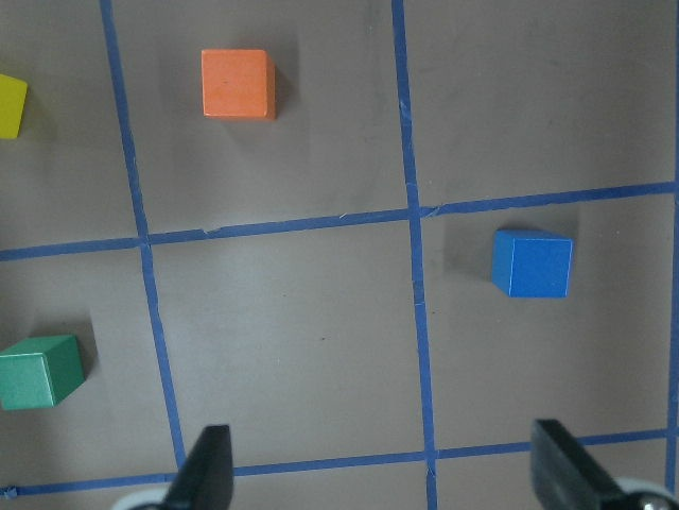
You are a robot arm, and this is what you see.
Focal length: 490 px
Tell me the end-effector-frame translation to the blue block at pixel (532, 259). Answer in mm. Right: 140mm, up: 27mm, forward: 242mm
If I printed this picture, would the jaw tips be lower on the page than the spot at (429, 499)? No
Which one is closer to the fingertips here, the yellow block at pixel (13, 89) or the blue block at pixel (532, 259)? The blue block
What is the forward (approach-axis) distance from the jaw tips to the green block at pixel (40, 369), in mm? 251mm
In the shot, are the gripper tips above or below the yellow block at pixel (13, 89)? Below
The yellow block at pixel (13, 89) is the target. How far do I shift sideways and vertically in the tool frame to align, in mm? Left: 284mm, up: 166mm
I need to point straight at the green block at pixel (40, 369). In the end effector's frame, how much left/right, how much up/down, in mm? Left: 268mm, down: 67mm
